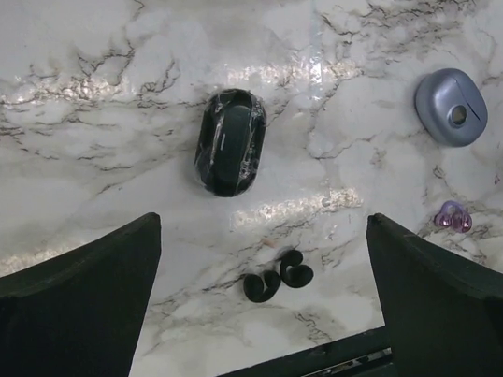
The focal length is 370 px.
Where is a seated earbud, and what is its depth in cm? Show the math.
Location: (296, 274)
Edge pixels: (284, 255), (304, 285)
Span in the image = sqrt((304 - 284)^2 + (285 - 255)^2) = 36 px
Physical span ≈ 2.6 cm
Distance from the camera = focal length * physical span / span in the image = 370 * 2.6 / 36 = 26.7 cm
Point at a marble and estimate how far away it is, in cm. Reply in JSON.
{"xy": [107, 46], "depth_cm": 21.0}
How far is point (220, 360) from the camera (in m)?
0.26
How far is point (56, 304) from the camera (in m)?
0.08
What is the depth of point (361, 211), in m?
0.28
